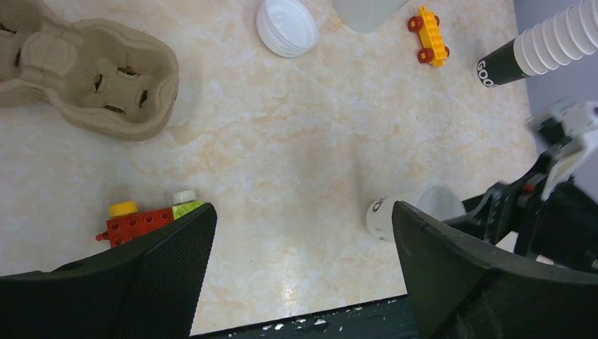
Question: What's the spatial distance between point 328,137 and point 418,72, in centimeters? Reply in plain English.
Answer: 25.0 centimetres or so.

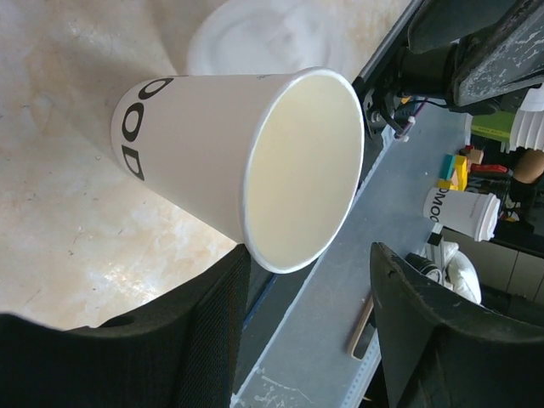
Question: What's the spatial distance between point 133,117 and point 46,88, in centimeters? Reply in plain English.
Answer: 3.7 centimetres or so.

